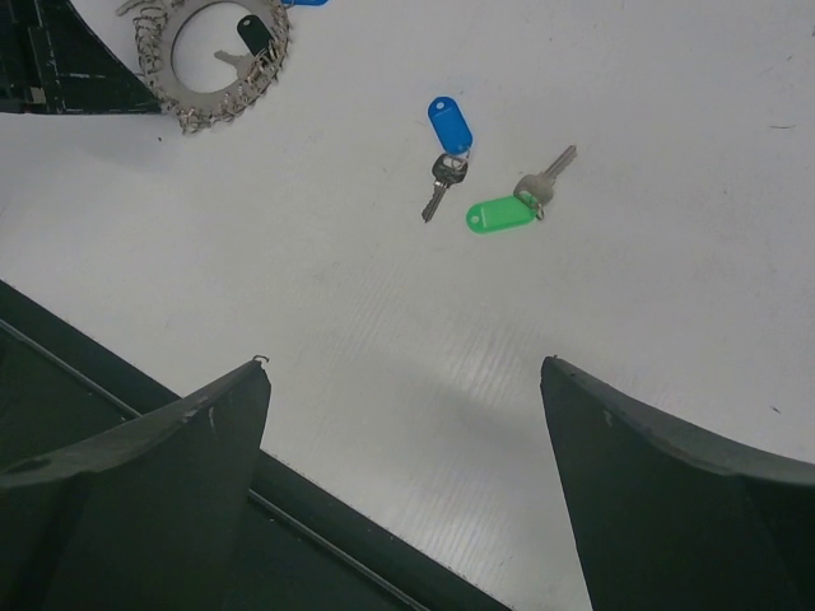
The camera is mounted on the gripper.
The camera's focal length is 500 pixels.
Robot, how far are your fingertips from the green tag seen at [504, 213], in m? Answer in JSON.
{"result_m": 0.219}

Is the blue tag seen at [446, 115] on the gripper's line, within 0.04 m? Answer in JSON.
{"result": false}

